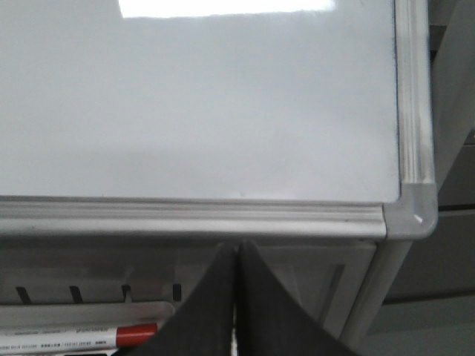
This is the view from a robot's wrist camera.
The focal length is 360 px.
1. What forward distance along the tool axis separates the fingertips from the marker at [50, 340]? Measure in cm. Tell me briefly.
12.0 cm ahead.
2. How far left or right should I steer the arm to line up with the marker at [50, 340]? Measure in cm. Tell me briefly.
Best guess: 14.4 cm left.
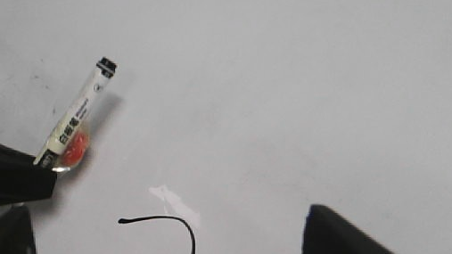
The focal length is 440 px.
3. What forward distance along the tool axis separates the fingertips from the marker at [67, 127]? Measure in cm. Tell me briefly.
20.5 cm ahead.
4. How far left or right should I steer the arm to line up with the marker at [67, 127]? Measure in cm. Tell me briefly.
Best guess: 7.8 cm left.
